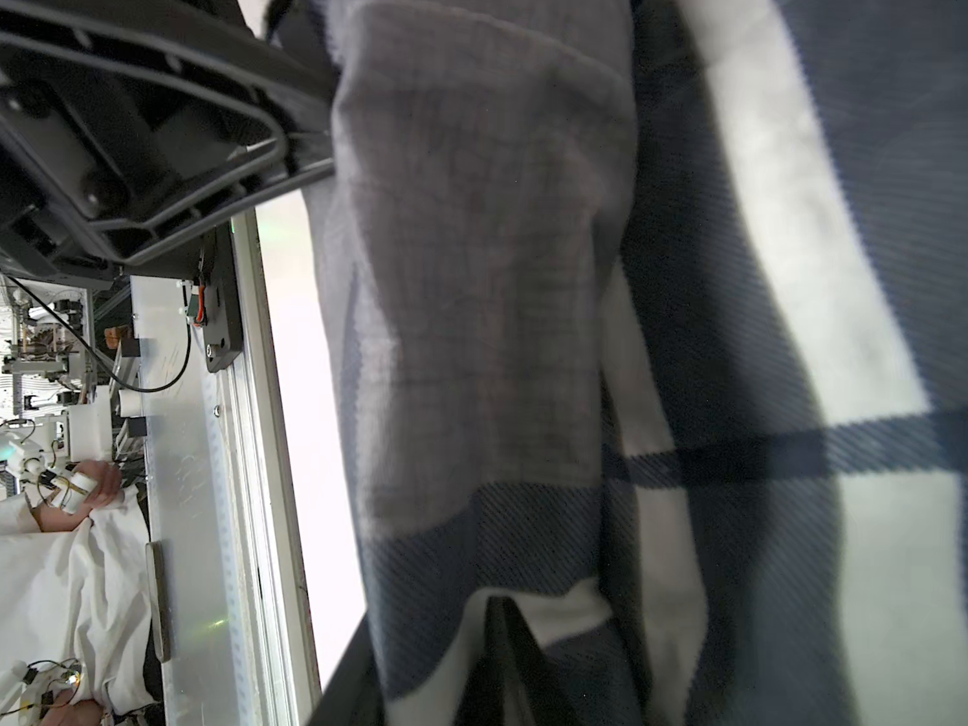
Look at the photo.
How far ahead of your fingertips is the striped cloth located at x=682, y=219, counting only the way the gripper faces?
A. 0.032 metres
B. 0.019 metres
C. 0.012 metres
D. 0.052 metres
=> A
Left or right: which way must the jaws travel to line up with the striped cloth?
A. right
B. left
=> A
In the hand cam, gripper up or down to aim squarely at the striped cloth?
A. up
B. down
=> A
